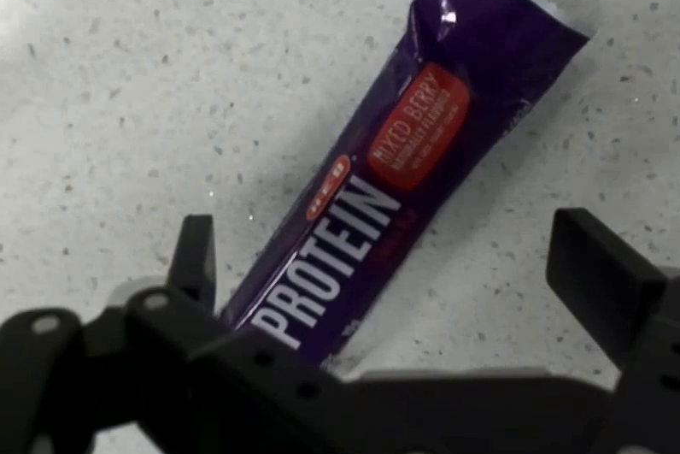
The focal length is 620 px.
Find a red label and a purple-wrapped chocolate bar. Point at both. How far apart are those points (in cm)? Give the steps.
Red label: at (424, 123), depth ~ 17.5 cm
Purple-wrapped chocolate bar: at (488, 46), depth ~ 17.3 cm
Gap in the image plane ~ 2.7 cm
Depth gap = 17.5 - 17.3 = 0.2 cm
Total distance = sqrt(gap in the image plane**2 + depth gap**2) = sqrt(2.7**2 + 0.2**2) = 2.7 cm
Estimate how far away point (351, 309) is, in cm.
19.0
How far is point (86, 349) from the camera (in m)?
0.110
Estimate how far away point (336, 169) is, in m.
0.183
